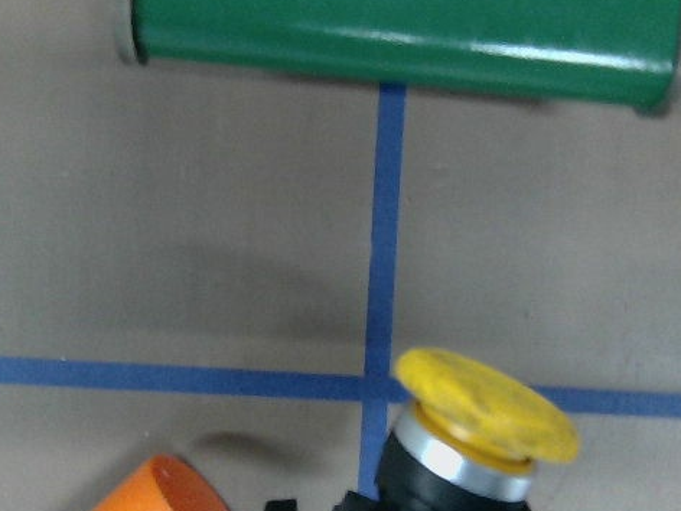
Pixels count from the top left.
What depth would a depth sensor at the camera report for pixel (533,403) in cm?
~14.1 cm
Distance of pixel (300,354) from the lens in cm?
~25.3 cm
How far back from the lens is pixel (572,184) in cm?
~25.9 cm
Pixel (566,364) from pixel (582,194), distance in cm?
~6.7 cm
